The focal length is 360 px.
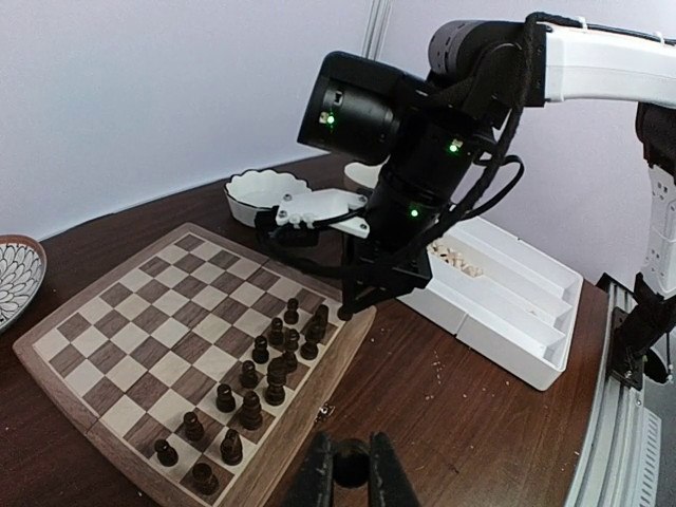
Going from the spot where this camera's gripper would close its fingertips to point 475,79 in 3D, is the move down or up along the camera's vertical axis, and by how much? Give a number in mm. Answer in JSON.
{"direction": "up", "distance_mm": 159}

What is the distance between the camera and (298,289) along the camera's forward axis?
0.395 meters

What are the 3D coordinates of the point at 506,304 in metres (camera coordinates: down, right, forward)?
(0.054, 0.213, 0.443)

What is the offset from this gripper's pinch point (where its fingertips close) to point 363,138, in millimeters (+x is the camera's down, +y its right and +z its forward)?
(-131, 9, 120)

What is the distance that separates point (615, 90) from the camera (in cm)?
19.3

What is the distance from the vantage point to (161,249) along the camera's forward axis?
0.403m

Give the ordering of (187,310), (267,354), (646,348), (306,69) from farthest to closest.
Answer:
(306,69), (646,348), (187,310), (267,354)

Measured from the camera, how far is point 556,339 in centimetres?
40.8

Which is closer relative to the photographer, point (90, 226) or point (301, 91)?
point (90, 226)

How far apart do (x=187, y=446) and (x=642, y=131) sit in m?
0.517

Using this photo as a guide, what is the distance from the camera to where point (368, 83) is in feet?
0.659

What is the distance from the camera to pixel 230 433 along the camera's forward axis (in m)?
0.211

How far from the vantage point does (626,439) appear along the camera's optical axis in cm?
30.6

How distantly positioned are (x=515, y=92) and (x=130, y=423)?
1.177 feet

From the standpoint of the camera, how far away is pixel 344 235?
31.0 cm

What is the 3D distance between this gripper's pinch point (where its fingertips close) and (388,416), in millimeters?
243

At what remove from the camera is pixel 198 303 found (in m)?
0.348

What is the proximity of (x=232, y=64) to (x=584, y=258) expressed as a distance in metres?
0.799

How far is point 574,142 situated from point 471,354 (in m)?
0.499

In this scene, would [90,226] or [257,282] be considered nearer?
[257,282]

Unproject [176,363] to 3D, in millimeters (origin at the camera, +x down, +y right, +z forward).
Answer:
(89, -152, 285)

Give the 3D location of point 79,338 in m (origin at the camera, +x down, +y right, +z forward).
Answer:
(0.072, -0.260, 0.273)

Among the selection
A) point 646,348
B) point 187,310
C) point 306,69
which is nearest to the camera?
point 187,310

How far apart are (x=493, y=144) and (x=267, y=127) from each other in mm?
575

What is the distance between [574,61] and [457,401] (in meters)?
0.324

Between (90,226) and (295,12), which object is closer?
(90,226)

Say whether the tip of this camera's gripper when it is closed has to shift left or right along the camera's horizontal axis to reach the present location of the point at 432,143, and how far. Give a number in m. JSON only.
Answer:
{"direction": "right", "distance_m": 0.054}
